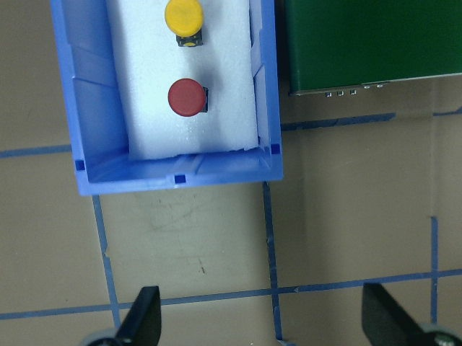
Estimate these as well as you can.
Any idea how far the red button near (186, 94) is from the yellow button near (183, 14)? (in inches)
I'd say 3.0 inches.
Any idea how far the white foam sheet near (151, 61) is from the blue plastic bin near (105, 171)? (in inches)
I'd say 5.7 inches.
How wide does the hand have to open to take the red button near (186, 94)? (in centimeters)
Close to 3.7 centimeters.
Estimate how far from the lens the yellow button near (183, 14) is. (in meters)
Close to 0.323 meters.
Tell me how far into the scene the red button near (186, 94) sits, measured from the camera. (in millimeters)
336 millimeters.
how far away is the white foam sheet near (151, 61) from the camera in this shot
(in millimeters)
I'd estimate 399 millimeters.
